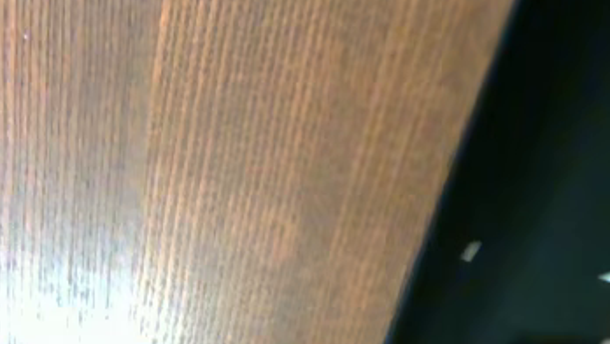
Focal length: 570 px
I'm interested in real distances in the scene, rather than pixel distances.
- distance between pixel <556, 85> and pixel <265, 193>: 9 centimetres
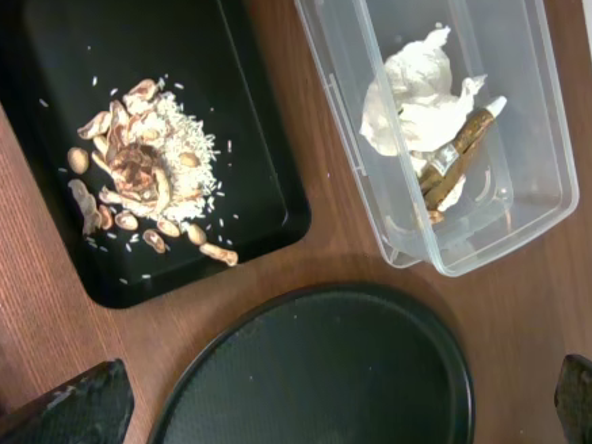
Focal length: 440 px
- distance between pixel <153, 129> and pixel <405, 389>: 37 centimetres
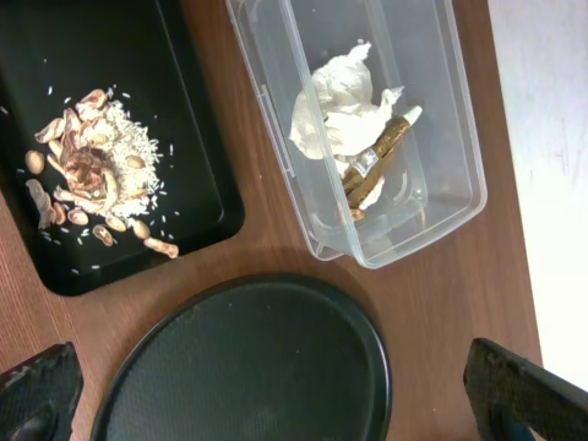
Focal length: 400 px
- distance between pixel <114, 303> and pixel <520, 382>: 38 centimetres
